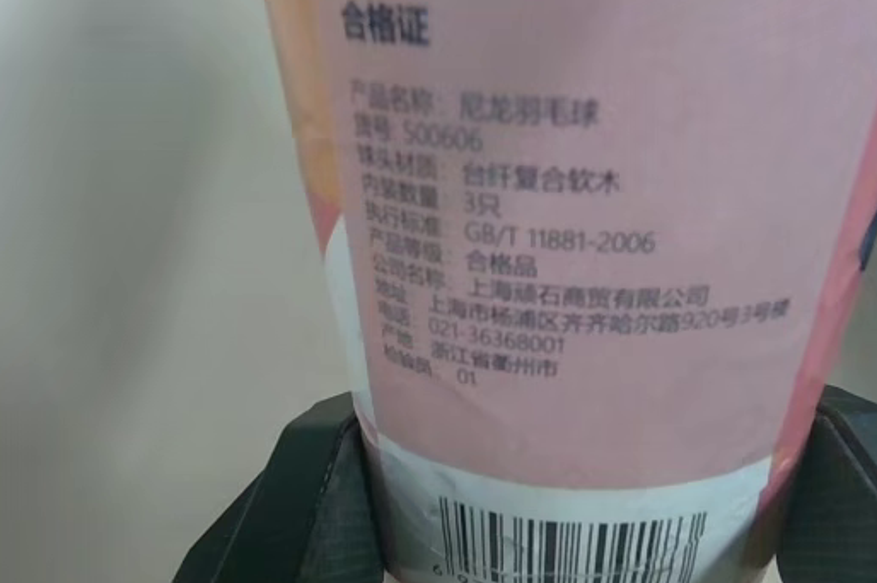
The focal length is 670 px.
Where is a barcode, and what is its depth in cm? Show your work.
Position in the image: (504, 549)
Edges: (443, 545), (695, 558)
Apparent span = sqrt((695 - 443)^2 + (558 - 545)^2) = 252 px
Actual span: about 2.6 cm
Distance = focal length * actual span / apparent span = 670 * 2.6 / 252 = 6.9 cm
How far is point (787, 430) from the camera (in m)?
0.064
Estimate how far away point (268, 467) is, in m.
0.068
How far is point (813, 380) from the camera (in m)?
0.062
